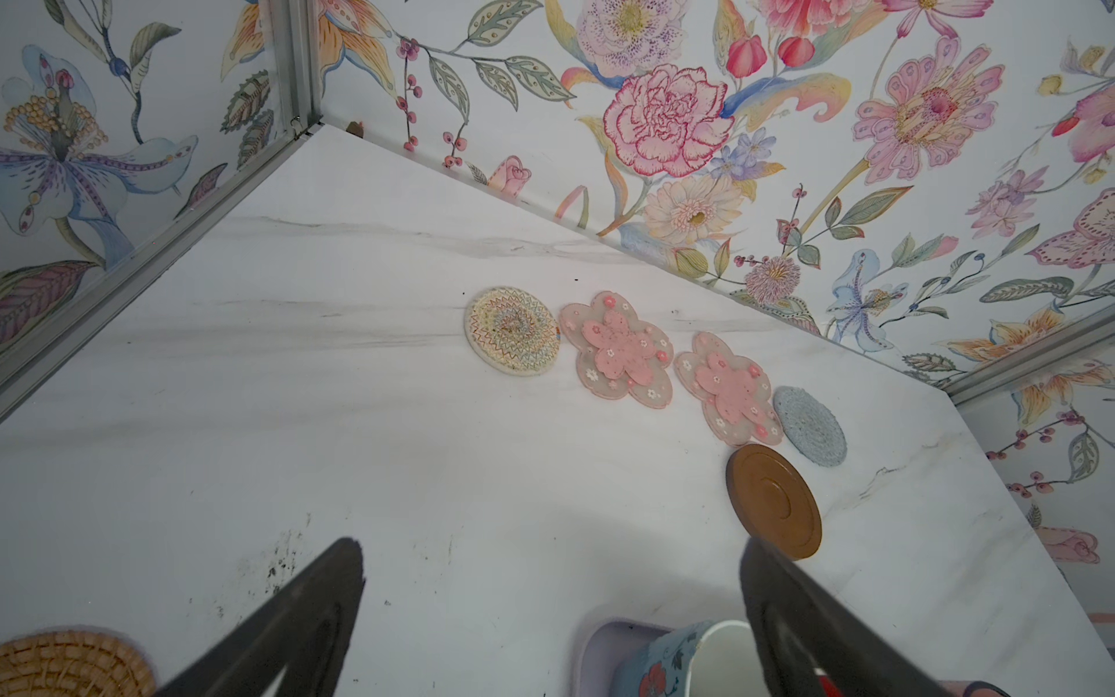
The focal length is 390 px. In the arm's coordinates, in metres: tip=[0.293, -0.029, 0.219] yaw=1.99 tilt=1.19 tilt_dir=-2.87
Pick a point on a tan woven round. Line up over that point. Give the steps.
Tan woven round: at (102, 657)
Spot straight below the gripper: (428, 644)
Error right in the image ≈ -0.156 m
Error up in the image ≈ -0.008 m
Image right, in the arm's axes = (cos(yaw), sin(yaw)) = (cos(1.99), sin(1.99)) = (-0.407, 0.913)
Image up, in the arm's axes = (-sin(yaw), cos(yaw)) = (-0.913, -0.407)
Move = error right * image right + error up * image up = -0.156 * (-0.407, 0.913) + (-0.008) * (-0.913, -0.407) = (0.071, -0.139) m
Target = tip + move = (0.293, -0.029) + (0.071, -0.139) = (0.364, -0.168) m
Length of the move = sqrt(0.071^2 + (-0.139)^2) = 0.156 m
Lined up already (within 0.02 m)? 0.156 >= 0.02, so no
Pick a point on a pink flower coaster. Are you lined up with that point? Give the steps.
Pink flower coaster: at (625, 347)
Spot straight below the gripper: (428, 644)
Error right in the image ≈ 0.176 m
Error up in the image ≈ 0.269 m
Image right, in the arm's axes = (cos(yaw), sin(yaw)) = (cos(1.99), sin(1.99)) = (-0.407, 0.913)
Image up, in the arm's axes = (-sin(yaw), cos(yaw)) = (-0.913, -0.407)
Move = error right * image right + error up * image up = 0.176 * (-0.407, 0.913) + 0.269 * (-0.913, -0.407) = (-0.317, 0.051) m
Target = tip + move = (0.293, -0.029) + (-0.317, 0.051) = (-0.024, 0.022) m
Length of the move = sqrt((-0.317)^2 + 0.051^2) = 0.321 m
Lined up (within 0.02 m)? 0.321 >= 0.02, so no
